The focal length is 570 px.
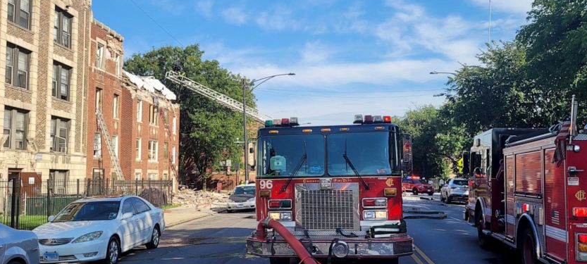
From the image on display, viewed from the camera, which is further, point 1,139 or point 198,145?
point 198,145

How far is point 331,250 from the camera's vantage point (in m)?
8.38

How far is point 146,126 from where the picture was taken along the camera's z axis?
140 feet

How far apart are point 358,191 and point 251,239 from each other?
1.86 m

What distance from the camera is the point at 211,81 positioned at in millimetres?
59226

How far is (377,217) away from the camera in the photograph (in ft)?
29.0

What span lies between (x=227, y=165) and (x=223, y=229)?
36.5 meters

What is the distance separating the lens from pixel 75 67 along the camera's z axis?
93.8 ft

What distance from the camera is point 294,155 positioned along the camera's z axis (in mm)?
9355

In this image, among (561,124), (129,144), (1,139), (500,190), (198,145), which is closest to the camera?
(561,124)

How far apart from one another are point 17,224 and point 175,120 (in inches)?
1389

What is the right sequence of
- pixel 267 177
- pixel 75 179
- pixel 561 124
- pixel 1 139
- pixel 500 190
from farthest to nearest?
pixel 75 179, pixel 1 139, pixel 500 190, pixel 267 177, pixel 561 124

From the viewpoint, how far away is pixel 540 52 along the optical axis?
21.9 metres

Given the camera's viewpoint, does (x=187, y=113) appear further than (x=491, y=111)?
Yes

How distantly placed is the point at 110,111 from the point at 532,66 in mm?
24548

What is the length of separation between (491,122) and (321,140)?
78.7 ft

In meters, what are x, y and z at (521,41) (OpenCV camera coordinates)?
(9.22, -3.67, 22.99)

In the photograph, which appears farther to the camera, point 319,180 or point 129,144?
point 129,144

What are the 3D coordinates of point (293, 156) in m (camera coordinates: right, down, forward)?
(0.00, 0.41, 9.35)

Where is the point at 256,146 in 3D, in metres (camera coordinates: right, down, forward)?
(-0.64, 0.26, 9.85)

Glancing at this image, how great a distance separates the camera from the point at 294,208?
906 centimetres

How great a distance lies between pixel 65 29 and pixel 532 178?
25.1m

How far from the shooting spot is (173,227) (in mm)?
21080
